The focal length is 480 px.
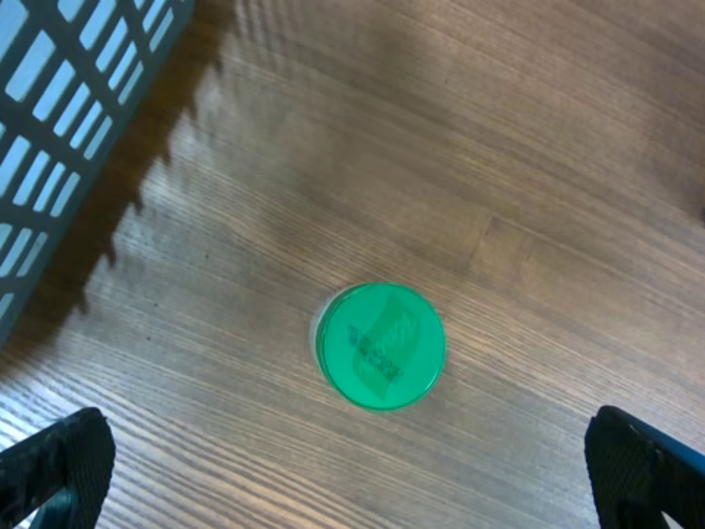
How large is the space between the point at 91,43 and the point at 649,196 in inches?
14.92

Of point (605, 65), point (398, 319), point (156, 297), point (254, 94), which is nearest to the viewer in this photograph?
point (398, 319)

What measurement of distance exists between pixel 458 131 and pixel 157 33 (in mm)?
207

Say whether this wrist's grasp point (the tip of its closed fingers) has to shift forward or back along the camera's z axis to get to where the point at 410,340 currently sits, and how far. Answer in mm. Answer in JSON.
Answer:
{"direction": "forward", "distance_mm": 150}

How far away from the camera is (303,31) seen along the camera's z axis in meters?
0.338

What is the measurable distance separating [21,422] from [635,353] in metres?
0.420

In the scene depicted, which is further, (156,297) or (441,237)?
(441,237)

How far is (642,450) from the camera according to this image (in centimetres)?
7.8

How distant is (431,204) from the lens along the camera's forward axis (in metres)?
0.339

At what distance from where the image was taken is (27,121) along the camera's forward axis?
18.8 centimetres

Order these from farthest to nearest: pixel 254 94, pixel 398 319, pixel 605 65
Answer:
pixel 605 65 → pixel 254 94 → pixel 398 319

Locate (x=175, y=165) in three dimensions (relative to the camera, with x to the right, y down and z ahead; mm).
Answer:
(-118, -66, 317)

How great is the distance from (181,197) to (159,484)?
0.606 ft

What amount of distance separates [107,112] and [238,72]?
10.2cm

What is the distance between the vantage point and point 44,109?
195 mm

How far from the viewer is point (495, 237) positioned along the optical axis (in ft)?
1.127

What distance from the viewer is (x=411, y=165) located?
34.0 centimetres

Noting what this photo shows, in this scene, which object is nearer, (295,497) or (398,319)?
(398,319)

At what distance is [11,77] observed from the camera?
0.541 ft

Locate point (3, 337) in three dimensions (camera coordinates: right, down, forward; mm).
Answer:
(-208, 43, 281)

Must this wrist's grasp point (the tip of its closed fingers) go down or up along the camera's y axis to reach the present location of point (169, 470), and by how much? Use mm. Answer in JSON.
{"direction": "down", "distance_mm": 97}

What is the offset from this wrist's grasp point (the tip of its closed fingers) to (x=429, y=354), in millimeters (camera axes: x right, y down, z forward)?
(41, 12, 150)

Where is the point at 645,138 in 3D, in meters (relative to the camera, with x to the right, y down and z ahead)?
(0.227, -0.097, 0.367)

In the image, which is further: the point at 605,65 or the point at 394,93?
the point at 605,65

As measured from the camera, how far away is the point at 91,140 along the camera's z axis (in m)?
0.257

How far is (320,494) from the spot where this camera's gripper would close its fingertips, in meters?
0.247

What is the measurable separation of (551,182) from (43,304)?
1.175 feet
